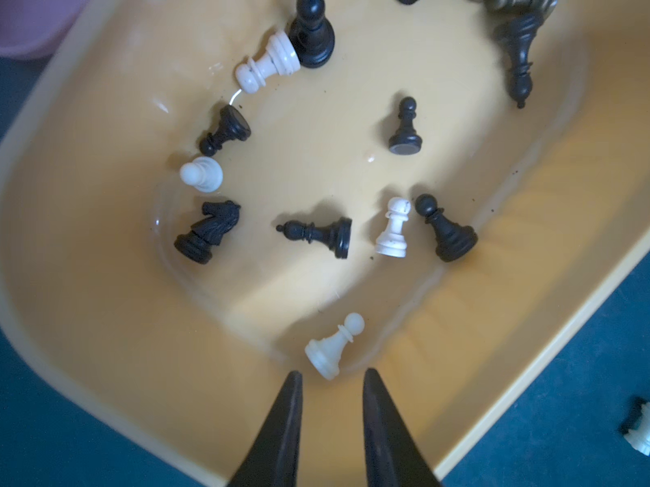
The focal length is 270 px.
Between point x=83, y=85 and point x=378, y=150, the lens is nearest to point x=83, y=85.
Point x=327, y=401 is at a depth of 5.6 in.
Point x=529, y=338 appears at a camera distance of 3.7 in.
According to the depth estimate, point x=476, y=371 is 4.0 in from the camera.
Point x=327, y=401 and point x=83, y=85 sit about 5.9 in from each other.
